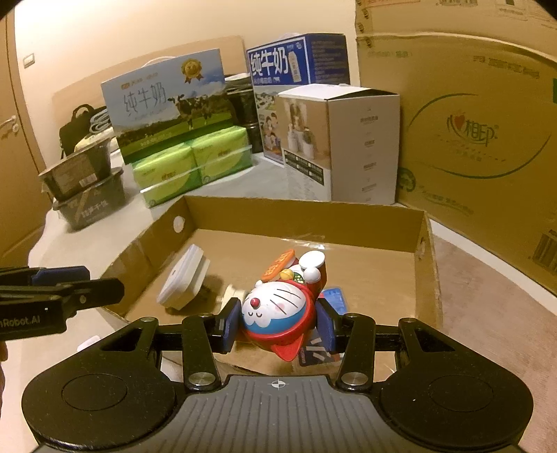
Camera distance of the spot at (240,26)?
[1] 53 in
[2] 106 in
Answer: [1]
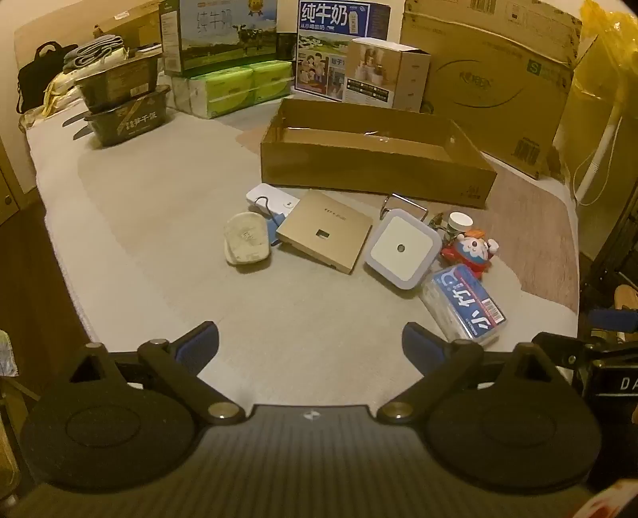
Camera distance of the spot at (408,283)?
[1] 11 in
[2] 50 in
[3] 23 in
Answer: [1]
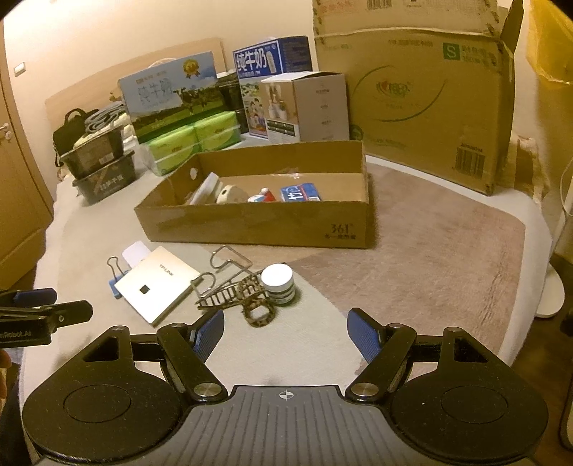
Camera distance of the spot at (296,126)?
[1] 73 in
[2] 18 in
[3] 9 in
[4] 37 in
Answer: [2]
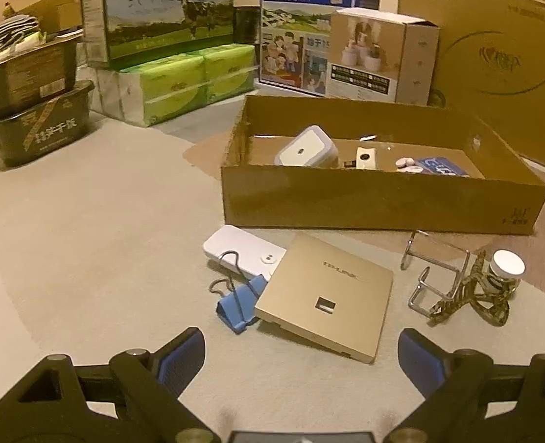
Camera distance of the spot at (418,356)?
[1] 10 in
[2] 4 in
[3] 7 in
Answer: [2]
